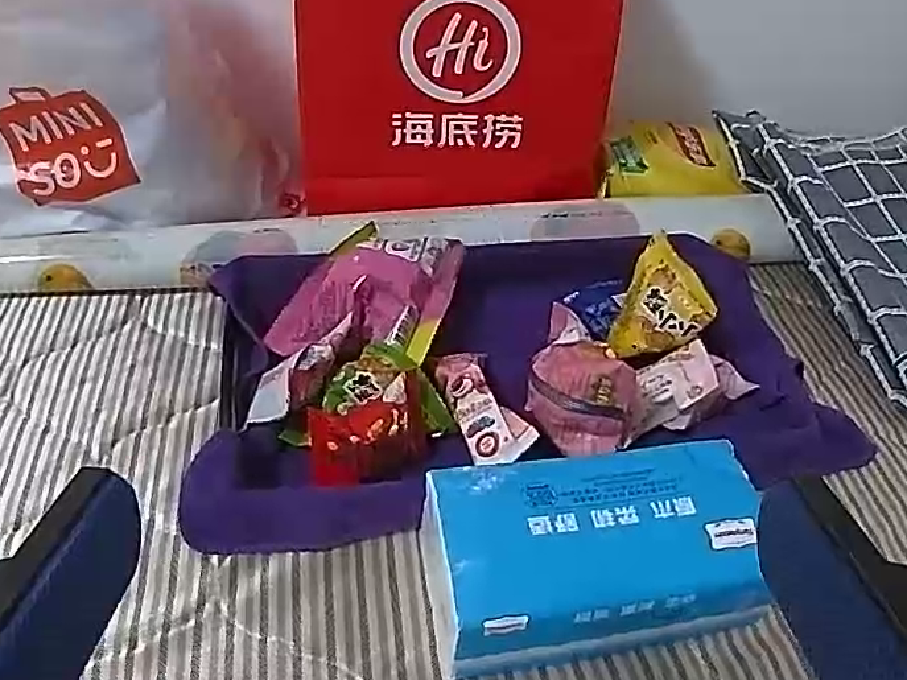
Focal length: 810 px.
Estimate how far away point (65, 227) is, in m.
0.541
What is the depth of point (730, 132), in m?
0.706
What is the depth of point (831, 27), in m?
0.723
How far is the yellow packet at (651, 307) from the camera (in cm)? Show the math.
True size ~ 5.2 cm
Opposite edges: (630, 281), (684, 347)
Apparent size = sqrt((684 - 630)**2 + (347 - 281)**2) = 85 px
Distance = focal length * true size / apparent size = 810 * 5.2 / 85 = 49.6 cm
